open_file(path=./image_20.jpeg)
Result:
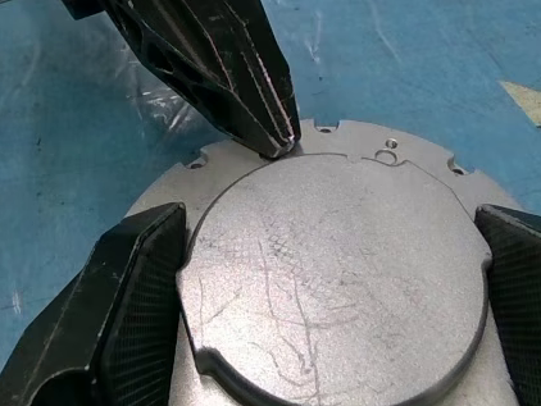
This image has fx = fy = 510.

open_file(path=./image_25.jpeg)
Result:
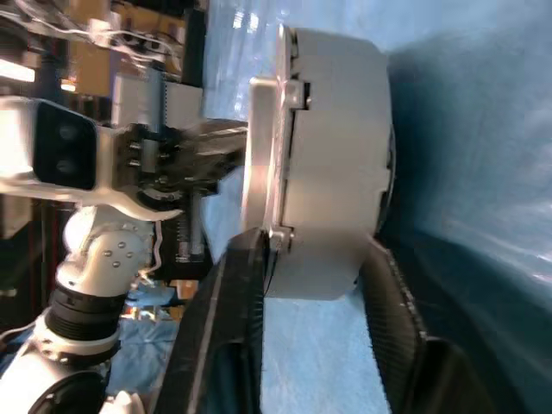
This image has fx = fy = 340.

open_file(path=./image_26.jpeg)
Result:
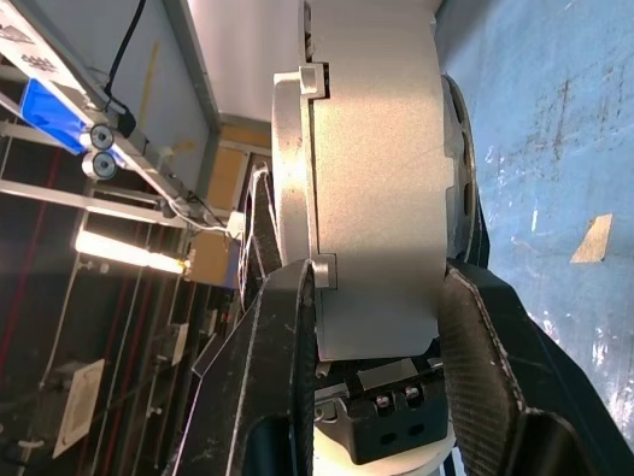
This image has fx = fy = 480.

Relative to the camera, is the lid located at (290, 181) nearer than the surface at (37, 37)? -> Yep
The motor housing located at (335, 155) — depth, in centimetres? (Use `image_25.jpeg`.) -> Approximately 8.4 cm
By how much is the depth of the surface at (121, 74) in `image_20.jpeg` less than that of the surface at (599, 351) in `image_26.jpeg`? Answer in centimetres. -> 3.1 cm
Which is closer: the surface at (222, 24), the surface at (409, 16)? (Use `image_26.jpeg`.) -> The surface at (409, 16)
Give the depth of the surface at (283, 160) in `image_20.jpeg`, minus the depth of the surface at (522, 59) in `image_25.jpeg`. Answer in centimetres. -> 2.9 cm
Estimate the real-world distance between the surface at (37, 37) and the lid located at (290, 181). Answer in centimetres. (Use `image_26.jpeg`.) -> Approximately 42.2 cm
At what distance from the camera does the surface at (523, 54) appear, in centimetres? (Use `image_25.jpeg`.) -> Approximately 7.6 cm
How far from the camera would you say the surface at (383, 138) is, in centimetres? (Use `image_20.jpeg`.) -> Approximately 11.4 cm
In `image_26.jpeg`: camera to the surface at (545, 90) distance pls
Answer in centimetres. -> Approximately 34.5 cm
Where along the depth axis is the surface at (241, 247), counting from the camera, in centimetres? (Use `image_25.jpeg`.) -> Approximately 8.3 cm
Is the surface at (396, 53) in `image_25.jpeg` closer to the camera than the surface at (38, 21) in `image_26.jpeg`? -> Yep
